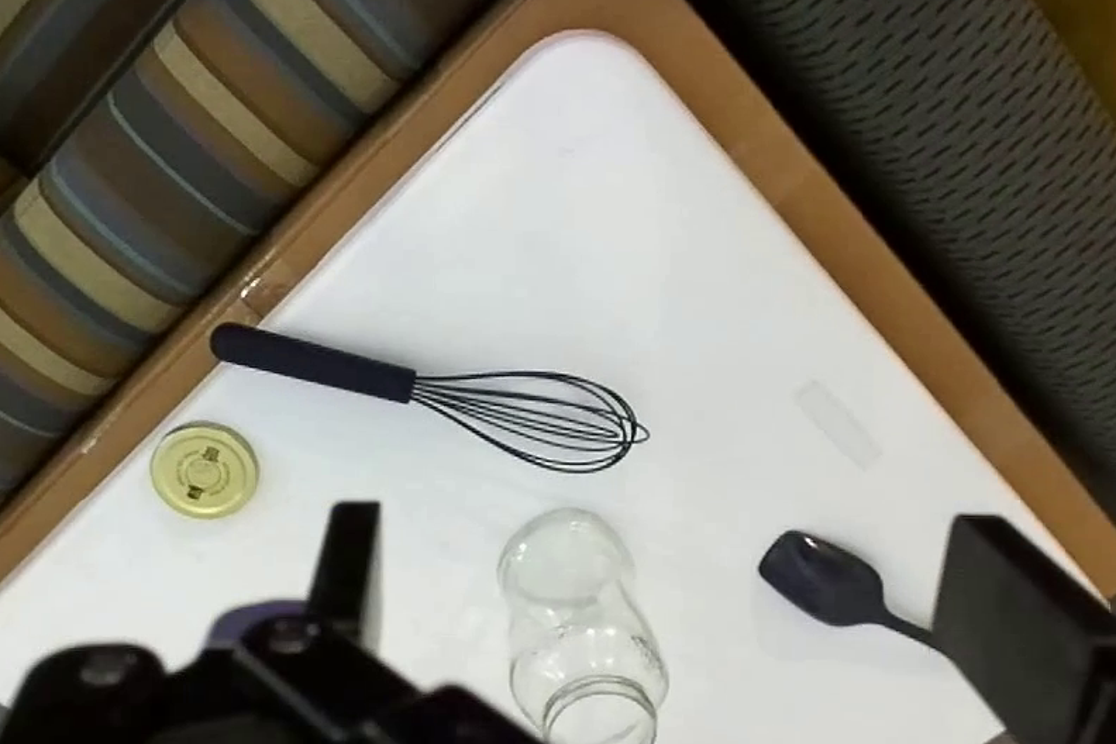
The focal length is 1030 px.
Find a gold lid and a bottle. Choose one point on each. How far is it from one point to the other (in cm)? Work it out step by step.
Gold lid: at (203, 468), depth ≈ 66.0 cm
Bottle: at (582, 640), depth ≈ 56.4 cm
Offset in the image plane ≈ 24.9 cm
Depth offset = 66.0 - 56.4 = 9.6 cm
Distance = √(offset in the image plane² + depth offset²) = √(24.9² + 9.6²) = 26.7 cm
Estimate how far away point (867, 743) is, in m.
0.79
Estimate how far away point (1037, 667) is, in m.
0.14
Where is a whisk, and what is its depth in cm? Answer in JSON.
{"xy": [382, 376], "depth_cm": 61.7}
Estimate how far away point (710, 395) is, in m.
0.65
